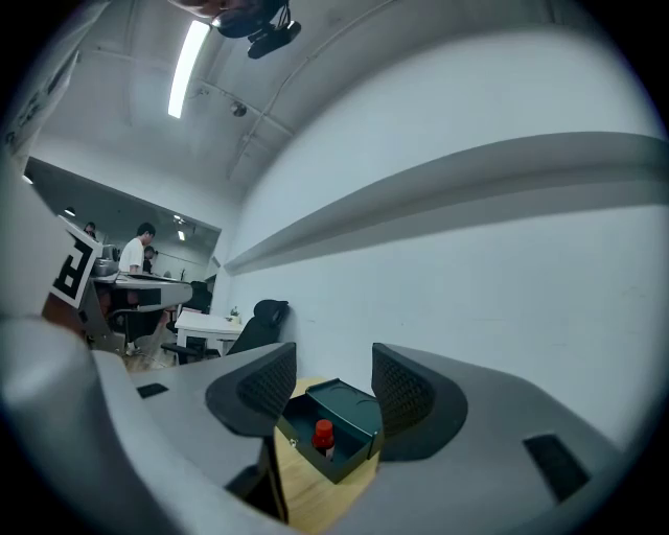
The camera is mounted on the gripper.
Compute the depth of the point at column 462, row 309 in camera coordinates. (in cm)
It's about 36.8 cm away.
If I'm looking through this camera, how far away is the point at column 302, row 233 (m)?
0.948 m.
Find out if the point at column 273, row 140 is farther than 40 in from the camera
yes
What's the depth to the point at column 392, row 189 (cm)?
The point at column 392, row 189 sits about 51.0 cm away.
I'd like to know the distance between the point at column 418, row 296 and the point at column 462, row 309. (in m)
Around 0.140 m.
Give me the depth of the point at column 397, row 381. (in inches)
About 3.0 in from the camera.
